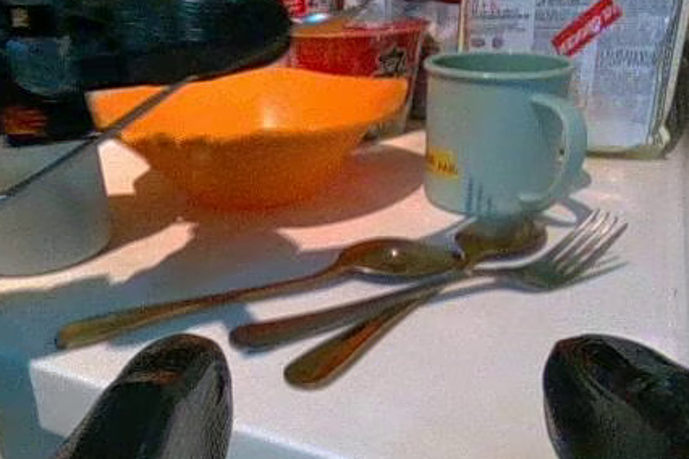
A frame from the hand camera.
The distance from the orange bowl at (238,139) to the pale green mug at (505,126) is 5.5 in.
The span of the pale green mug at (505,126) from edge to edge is 3.5 in.
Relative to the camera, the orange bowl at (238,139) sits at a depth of 12.6 in.
